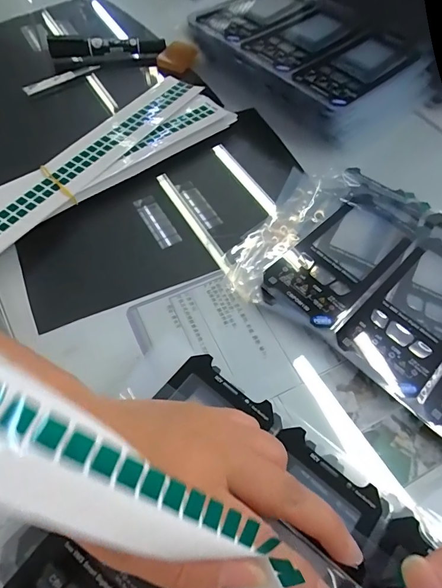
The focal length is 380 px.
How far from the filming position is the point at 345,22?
1.459 ft

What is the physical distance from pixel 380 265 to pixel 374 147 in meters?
0.175

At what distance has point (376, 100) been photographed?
0.385m

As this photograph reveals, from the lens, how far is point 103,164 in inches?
14.60

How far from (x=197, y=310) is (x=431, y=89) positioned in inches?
15.22

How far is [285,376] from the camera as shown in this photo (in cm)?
28.9

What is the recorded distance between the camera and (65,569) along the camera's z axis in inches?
7.70

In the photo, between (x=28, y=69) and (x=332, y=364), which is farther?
(x=28, y=69)

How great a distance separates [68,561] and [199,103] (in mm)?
432

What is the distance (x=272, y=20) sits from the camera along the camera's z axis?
44.5 centimetres

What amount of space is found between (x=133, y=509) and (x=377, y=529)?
158 millimetres

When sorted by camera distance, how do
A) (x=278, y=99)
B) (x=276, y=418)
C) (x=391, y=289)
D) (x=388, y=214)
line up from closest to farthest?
(x=276, y=418)
(x=391, y=289)
(x=388, y=214)
(x=278, y=99)

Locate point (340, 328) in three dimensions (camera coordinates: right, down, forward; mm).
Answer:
(92, 27, 292)

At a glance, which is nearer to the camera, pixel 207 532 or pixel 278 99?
pixel 207 532

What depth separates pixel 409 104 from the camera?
427 millimetres

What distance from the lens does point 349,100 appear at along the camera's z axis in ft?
1.230

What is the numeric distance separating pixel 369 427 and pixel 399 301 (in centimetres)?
10.5

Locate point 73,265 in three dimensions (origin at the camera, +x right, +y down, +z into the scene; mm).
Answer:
(-149, -28, 381)

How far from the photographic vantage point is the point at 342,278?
1.041 ft

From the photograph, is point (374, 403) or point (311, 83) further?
point (311, 83)

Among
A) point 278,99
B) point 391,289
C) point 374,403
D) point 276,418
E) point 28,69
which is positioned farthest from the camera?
point 28,69

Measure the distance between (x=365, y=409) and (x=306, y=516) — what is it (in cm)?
12.5

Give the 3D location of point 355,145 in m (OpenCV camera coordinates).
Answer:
(0.145, -0.160, 0.407)
